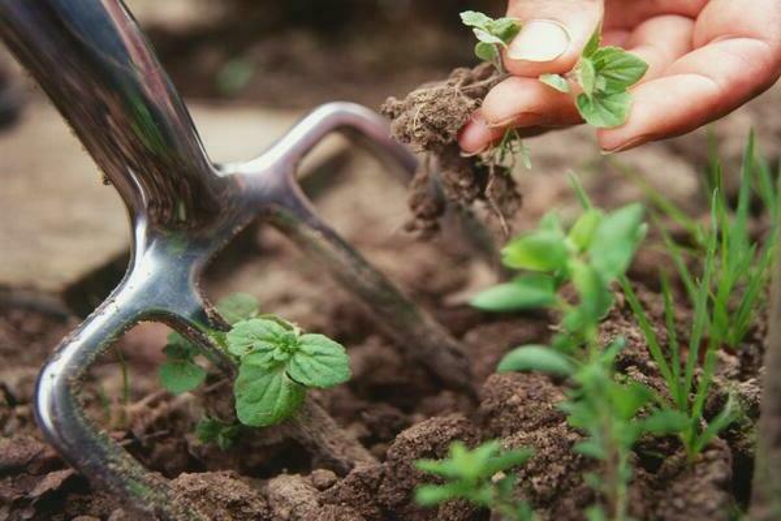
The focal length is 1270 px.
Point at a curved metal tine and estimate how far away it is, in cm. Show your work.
Pixel: (337, 249)
Endpoints: (285, 137), (470, 392)
Apparent size = sqrt((470 - 285)^2 + (392 - 137)^2) = 315 px
Actual size: about 11.7 cm
Distance from the camera = focal length * actual size / apparent size = 1270 * 11.7 / 315 = 47.2 cm
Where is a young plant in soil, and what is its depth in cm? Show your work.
Pixel: (579, 337)
Endpoints: (553, 212), (626, 517)
Apparent size = sqrt((626 - 553)^2 + (517 - 212)^2) = 314 px
Actual size: about 8.2 cm
Distance from the camera = focal length * actual size / apparent size = 1270 * 8.2 / 314 = 33.2 cm
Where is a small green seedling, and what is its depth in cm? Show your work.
Pixel: (258, 365)
Endpoints: (160, 367), (348, 365)
Apparent size = sqrt((348 - 160)^2 + (367 - 365)^2) = 188 px
Actual size: about 5.9 cm
Distance from the camera = focal length * actual size / apparent size = 1270 * 5.9 / 188 = 39.9 cm
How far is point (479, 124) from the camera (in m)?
0.42
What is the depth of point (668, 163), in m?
0.61
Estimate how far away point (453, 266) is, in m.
0.57
